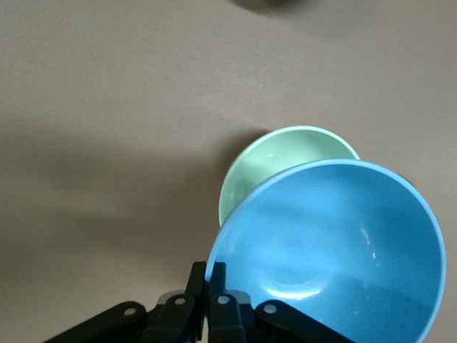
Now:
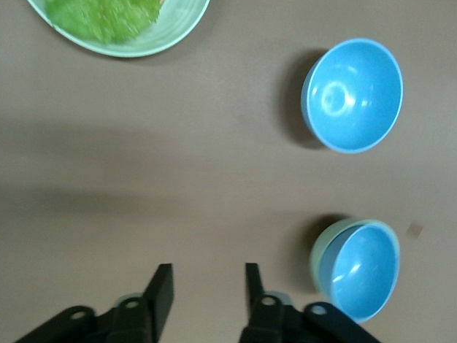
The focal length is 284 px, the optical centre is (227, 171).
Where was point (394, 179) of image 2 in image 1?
[378, 99]
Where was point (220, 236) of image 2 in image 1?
[75, 124]
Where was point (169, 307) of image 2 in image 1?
on the gripper
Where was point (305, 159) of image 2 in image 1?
[236, 24]
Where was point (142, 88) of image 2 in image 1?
out of view
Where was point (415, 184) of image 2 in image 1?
[409, 115]
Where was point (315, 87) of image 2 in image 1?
out of view
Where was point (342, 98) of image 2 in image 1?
out of view
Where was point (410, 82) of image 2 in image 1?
out of view
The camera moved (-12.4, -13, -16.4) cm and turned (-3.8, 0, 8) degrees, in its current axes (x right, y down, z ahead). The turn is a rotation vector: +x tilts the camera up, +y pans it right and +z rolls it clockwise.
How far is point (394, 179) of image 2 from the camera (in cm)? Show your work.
Match in image 1: (378, 99)
Lens distortion: small
Without the rotation = (378, 99) rotated by (3.8, 0, -8) degrees = (368, 58)
Disparity in y = 58 − 179 = -121 px
Pixels from centre = 58 − 171 = -113 px
Depth = (focal length × move down − pixels from centre × move ahead) ÷ disparity = (284 × (-13) − (-113) × (-16.4)) ÷ (-121) = (-3692 − 1853.2) ÷ (-121) = -5545.2 ÷ (-121) = 45.8 cm
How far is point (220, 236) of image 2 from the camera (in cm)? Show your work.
Match in image 1: (75, 124)
Lens distortion: small
Without the rotation = (75, 124) rotated by (3.8, 0, -8) degrees = (67, 126)
Disparity in x = 67 − 220 = -153 px
Pixels from centre = 67 − 227 = -160 px
Depth = (focal length × move right − pixels from centre × move ahead) ÷ disparity = (284 × (-12.4) − (-160) × (-16.4)) ÷ (-153) = (-3521.6 − 2624) ÷ (-153) = -6145.6 ÷ (-153) = 40.2 cm
